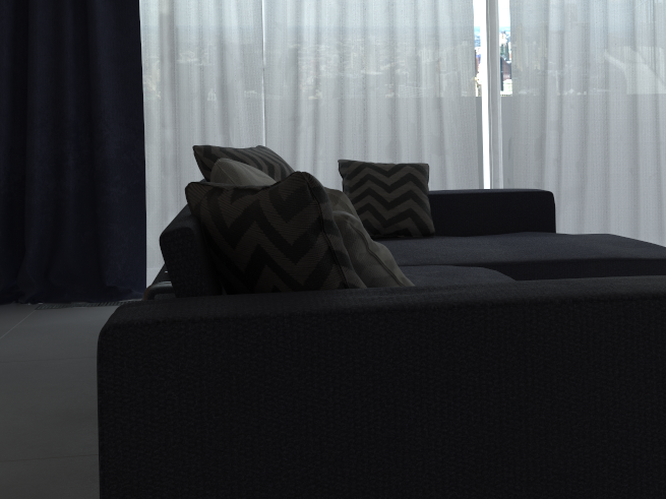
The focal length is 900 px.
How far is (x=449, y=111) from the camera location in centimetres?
467

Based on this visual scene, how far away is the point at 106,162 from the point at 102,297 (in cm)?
66

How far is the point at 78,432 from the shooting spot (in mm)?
2435

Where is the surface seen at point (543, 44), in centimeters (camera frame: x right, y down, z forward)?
(110, -107, 456)

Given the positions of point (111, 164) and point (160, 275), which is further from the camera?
point (111, 164)

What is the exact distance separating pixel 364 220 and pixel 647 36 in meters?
2.05

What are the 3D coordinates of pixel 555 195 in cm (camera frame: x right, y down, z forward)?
(117, -28, 470)

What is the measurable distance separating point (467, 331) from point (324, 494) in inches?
11.9

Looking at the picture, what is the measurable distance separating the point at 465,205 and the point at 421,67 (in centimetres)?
95

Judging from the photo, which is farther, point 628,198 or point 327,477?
point 628,198

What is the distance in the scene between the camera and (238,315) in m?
1.27

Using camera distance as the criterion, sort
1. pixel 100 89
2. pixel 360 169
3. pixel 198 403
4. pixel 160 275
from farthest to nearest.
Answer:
pixel 100 89
pixel 360 169
pixel 160 275
pixel 198 403

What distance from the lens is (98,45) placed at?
170 inches

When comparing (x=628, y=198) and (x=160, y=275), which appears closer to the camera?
(x=160, y=275)

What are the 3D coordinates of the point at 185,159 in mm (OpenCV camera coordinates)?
(-741, -456, 4530)

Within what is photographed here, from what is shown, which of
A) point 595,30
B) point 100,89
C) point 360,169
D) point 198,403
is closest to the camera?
point 198,403

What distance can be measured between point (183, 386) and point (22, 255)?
3.47 meters

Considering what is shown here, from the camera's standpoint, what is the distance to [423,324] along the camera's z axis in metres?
1.30

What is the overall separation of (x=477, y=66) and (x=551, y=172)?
691mm

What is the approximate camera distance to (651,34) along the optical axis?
4652mm

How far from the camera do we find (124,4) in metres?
4.35

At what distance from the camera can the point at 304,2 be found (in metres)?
4.50

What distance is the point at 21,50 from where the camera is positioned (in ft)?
14.3
